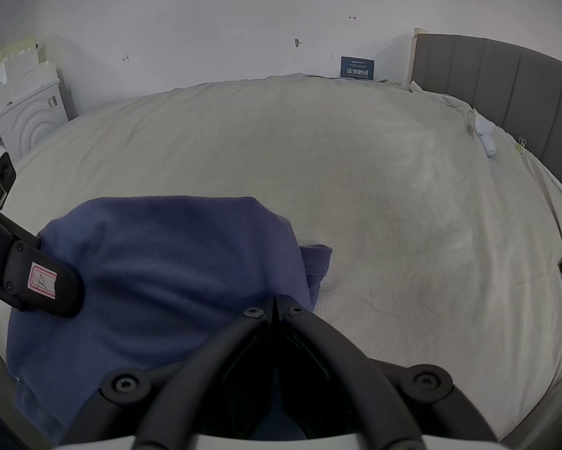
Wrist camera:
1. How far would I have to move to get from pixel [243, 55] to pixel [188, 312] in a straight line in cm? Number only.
112.6
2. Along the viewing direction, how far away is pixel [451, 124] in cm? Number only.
34.3
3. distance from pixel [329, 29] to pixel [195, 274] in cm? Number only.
115.2
